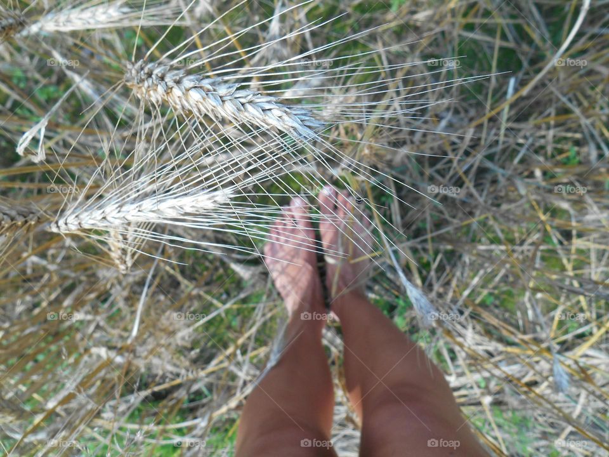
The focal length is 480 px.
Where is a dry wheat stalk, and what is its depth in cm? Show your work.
Pixel: (216, 98)
Edges: (127, 73), (323, 125)
Size in the image = sqrt((323 - 127)^2 + (125 - 73)^2) = 203 px
True size: about 8.5 cm
Depth = focal length * true size / size in the image = 480 * 8.5 / 203 = 20.1 cm
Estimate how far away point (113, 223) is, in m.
0.217
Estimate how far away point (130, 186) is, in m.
0.224
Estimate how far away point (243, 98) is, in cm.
19.5
